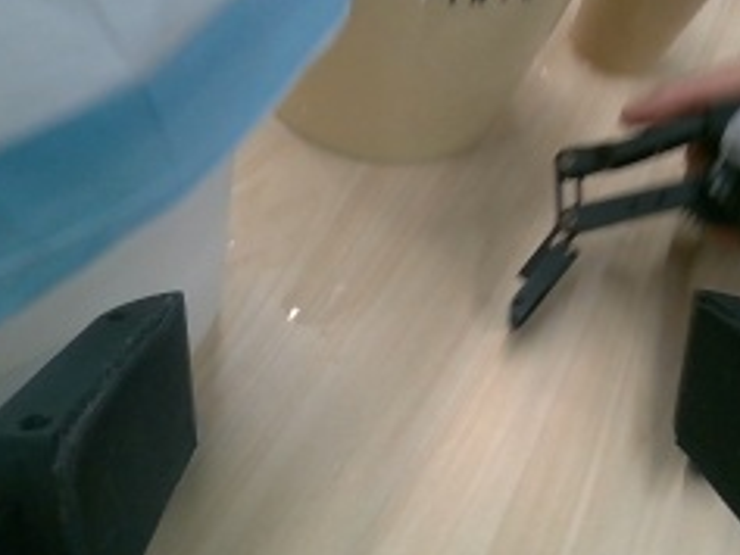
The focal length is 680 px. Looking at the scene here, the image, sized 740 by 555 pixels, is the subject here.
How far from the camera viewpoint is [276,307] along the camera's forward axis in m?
0.264

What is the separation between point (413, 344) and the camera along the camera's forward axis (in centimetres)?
26.6

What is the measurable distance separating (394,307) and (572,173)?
8.6 cm

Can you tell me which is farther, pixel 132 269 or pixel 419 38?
pixel 419 38

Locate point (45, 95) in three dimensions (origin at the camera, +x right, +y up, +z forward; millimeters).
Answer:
(-33, 19, 69)

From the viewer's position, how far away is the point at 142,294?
0.583 ft

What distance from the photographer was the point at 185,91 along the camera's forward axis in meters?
0.080

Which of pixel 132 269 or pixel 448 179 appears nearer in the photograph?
pixel 132 269

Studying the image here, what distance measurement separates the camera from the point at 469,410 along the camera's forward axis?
25.4 centimetres

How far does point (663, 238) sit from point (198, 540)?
0.813ft

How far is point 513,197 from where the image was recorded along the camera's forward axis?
32.1 centimetres

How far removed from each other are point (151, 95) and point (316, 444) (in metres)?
0.178

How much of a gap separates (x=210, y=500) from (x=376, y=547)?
0.056 meters

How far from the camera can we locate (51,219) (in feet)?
0.255

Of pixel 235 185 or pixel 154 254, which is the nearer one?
pixel 154 254

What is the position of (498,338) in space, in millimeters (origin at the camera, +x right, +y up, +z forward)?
(52, -25, 275)

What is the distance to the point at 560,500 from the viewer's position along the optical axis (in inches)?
9.47

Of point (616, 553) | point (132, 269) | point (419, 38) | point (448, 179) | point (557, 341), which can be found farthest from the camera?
point (448, 179)

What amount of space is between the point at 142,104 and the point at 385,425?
186 mm

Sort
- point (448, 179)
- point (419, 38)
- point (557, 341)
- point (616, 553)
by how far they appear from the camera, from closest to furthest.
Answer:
point (616, 553) → point (419, 38) → point (557, 341) → point (448, 179)

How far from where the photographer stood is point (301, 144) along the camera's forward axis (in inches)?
12.39

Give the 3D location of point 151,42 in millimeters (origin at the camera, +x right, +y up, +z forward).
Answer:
(-24, 25, 73)

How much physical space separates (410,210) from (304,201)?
48 millimetres
